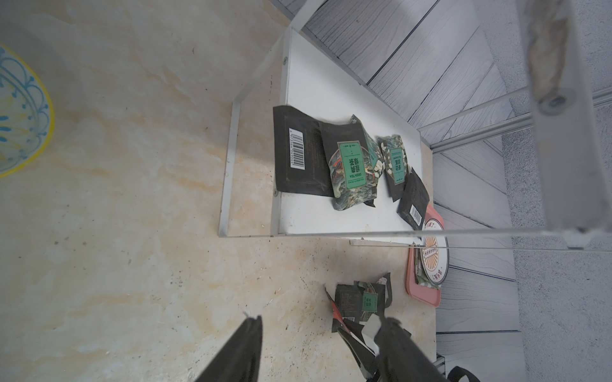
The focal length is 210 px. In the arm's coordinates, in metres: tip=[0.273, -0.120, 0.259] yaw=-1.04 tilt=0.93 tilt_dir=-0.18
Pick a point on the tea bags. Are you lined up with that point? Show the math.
Tea bags: at (351, 166)
Where the gripper would land if lowered vertically: (314, 323)
Error right in the picture ≈ 0.115 m
Error up in the picture ≈ 0.113 m
Picture right, in the arm's axes = (cos(yaw), sin(yaw)) = (cos(-1.04), sin(-1.04)) = (0.506, -0.862)
Picture up, in the arm's axes = (-sin(yaw), cos(yaw)) = (0.862, 0.506)
Move = error right × picture right + error up × picture up = 0.115 × (0.506, -0.862) + 0.113 × (0.862, 0.506) = (0.156, -0.042) m
New position = tip + move = (0.273, -0.120) + (0.156, -0.042) = (0.429, -0.162) m
Distance to move = √(0.156² + (-0.042)²) = 0.162 m
Lined up (within 0.02 m)? 0.162 ≥ 0.02, so no
